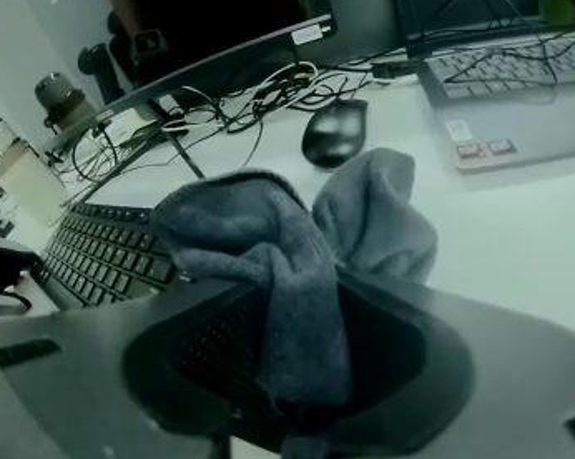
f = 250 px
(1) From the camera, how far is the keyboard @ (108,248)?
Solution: The depth is 22.5 centimetres.
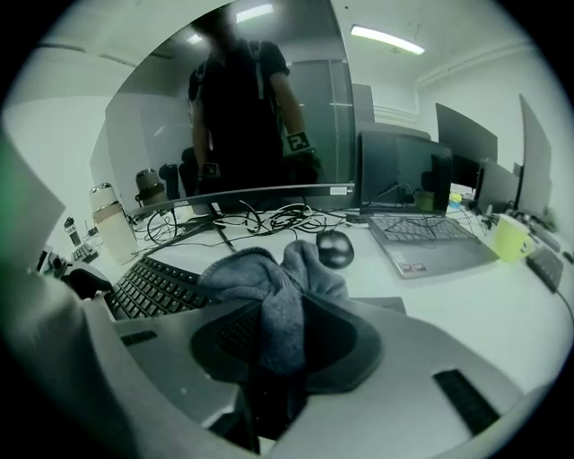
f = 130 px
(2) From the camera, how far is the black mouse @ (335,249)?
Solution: The depth is 19.6 centimetres.
